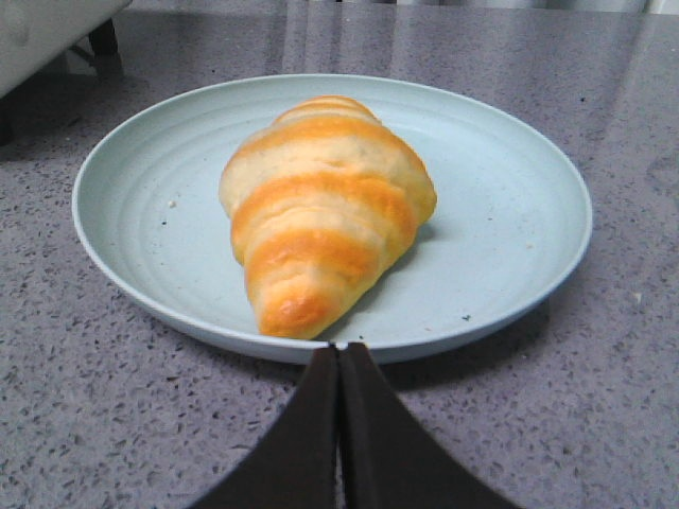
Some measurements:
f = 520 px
<question>If you measured straight from the bread at [317, 216] to the pale green plate at [508, 233] with a ruler, what would you get (inches)?</question>
<answer>About 3.7 in.</answer>
<question>check: width of the bread < 7.2 in?</question>
<answer>Yes.</answer>
<question>Need depth of the pale green plate from the camera. Give it in inches.</question>
<answer>About 8.7 in.</answer>
